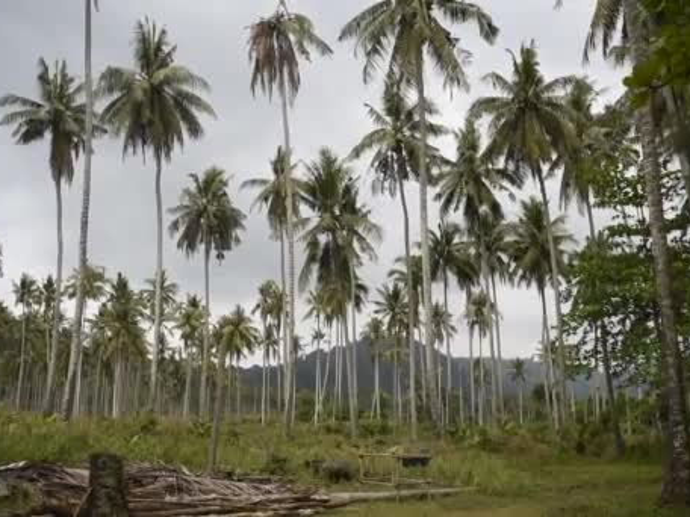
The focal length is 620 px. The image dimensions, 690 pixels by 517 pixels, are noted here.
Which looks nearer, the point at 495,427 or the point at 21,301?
the point at 495,427

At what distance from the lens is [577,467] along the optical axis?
20.2 m

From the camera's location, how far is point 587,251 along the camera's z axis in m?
18.0

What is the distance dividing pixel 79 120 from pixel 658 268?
25.6 m

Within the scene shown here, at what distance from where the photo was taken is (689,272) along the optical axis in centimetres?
1244

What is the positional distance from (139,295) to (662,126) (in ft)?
130

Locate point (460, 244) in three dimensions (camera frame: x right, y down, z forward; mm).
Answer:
(6863, -852, 36828)

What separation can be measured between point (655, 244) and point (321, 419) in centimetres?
4359

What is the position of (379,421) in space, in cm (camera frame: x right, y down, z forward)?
(230, 1102, 4209)

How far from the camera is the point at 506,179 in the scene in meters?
32.3

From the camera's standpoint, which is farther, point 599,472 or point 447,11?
point 447,11

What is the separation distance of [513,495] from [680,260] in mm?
7097

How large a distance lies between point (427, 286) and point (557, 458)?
7794 mm

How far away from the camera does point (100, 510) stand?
712cm

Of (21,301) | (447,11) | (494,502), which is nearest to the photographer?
(494,502)

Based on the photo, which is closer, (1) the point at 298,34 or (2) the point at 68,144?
(1) the point at 298,34

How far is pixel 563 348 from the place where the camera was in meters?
23.9

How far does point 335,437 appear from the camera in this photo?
89.9 feet

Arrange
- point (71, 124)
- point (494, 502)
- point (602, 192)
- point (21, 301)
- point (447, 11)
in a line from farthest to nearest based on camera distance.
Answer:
point (21, 301) > point (71, 124) > point (447, 11) > point (602, 192) > point (494, 502)

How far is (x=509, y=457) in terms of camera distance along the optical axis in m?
21.1

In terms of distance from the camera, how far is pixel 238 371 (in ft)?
221

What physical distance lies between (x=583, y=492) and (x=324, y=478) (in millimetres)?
5690

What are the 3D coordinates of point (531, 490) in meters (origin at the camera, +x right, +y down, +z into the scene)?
(4.19, 5.21, 13.92)
